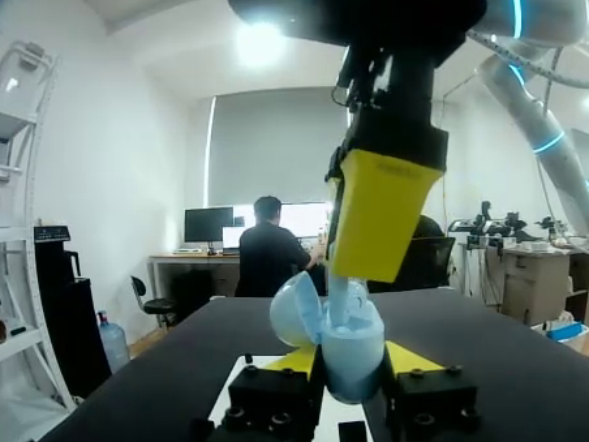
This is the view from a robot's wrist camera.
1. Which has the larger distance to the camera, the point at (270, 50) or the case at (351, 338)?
I think the point at (270, 50).
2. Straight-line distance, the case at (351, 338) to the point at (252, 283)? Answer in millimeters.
That's roughly 1722 millimeters.
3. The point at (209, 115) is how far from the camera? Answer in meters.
Around 2.916 meters.
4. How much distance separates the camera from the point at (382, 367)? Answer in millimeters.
It's roughly 97 millimeters from the lens.
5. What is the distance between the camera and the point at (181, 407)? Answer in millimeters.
Somewhere near 237 millimeters.
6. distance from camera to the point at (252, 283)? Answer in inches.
The depth is 68.9 inches.
